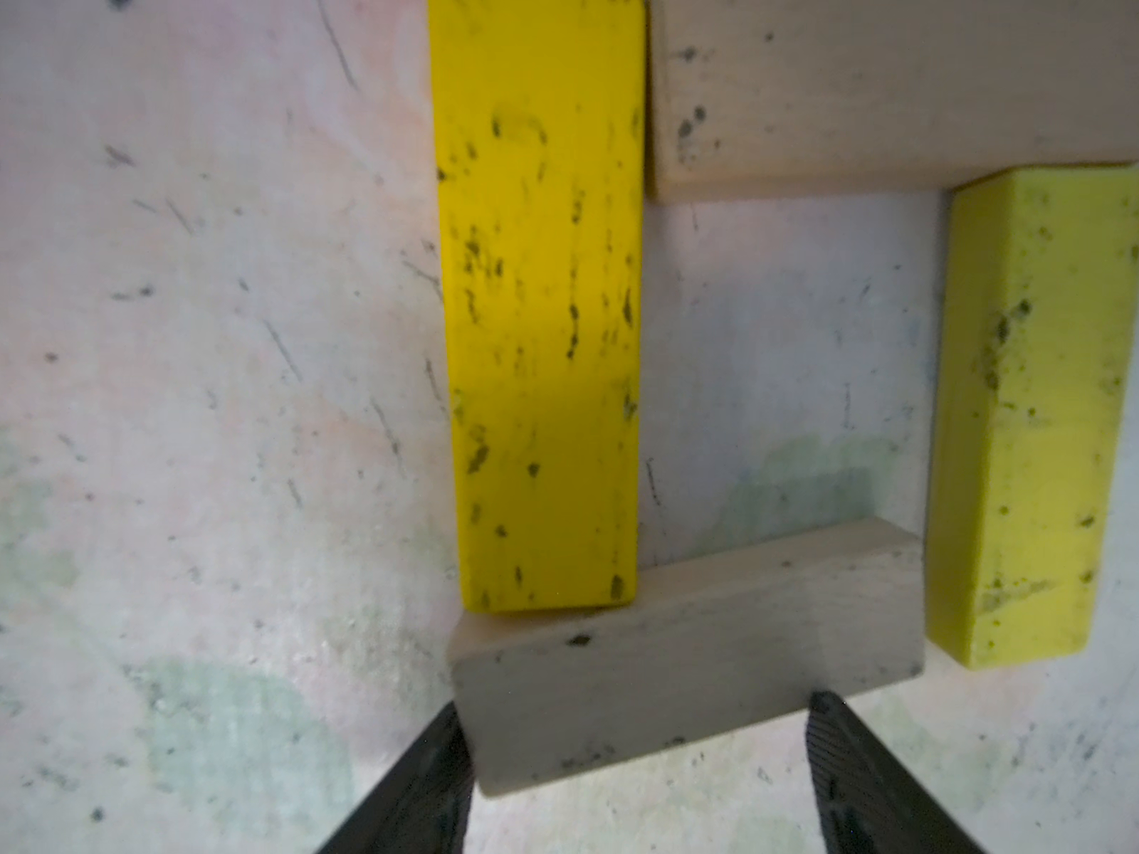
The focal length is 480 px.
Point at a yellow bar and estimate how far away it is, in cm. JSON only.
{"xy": [535, 75], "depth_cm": 6.7}
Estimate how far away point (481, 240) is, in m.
0.070
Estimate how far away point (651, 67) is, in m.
0.071
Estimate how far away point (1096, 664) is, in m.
0.123
